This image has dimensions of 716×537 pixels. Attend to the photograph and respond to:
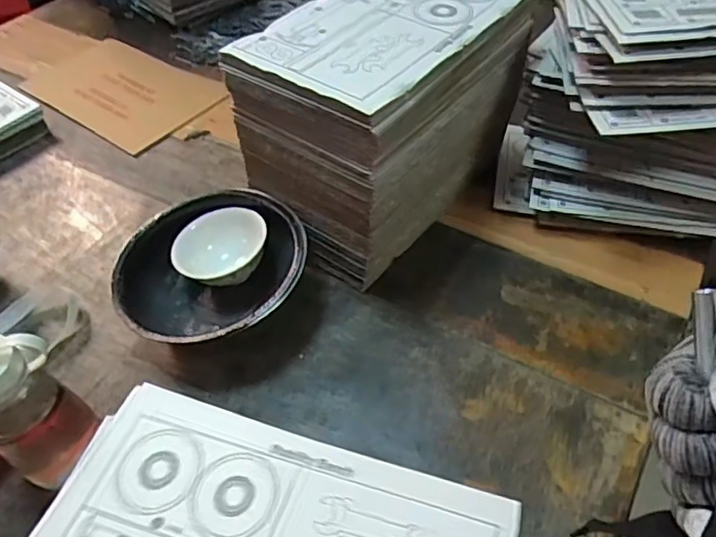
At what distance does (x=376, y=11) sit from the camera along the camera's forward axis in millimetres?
775

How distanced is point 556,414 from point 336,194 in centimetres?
37.9

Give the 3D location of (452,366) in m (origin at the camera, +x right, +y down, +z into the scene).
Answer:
(0.123, 0.126, 0.757)

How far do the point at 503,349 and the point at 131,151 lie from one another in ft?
2.46

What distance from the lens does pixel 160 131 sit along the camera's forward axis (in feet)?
3.73

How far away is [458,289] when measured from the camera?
856 millimetres

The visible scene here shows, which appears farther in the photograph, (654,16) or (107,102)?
(107,102)

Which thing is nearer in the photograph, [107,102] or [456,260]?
[456,260]

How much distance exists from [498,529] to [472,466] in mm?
178

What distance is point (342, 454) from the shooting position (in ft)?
1.76

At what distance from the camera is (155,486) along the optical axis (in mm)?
531

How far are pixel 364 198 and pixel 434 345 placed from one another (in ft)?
0.72

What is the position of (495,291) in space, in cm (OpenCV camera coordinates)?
(19.9, 3.3, 84.2)

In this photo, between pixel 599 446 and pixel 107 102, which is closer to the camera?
pixel 599 446

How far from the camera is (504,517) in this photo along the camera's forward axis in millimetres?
487

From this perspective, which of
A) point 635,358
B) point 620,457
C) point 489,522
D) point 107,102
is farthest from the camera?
point 107,102

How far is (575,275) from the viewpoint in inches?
33.20

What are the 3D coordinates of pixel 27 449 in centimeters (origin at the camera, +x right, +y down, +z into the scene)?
(-34.0, 18.7, 63.9)

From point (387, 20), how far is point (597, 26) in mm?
262

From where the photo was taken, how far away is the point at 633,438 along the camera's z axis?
675 mm

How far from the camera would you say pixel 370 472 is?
1.718 ft

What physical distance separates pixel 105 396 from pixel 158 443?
0.830 feet

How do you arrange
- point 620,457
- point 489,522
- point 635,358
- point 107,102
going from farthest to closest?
point 107,102, point 635,358, point 620,457, point 489,522
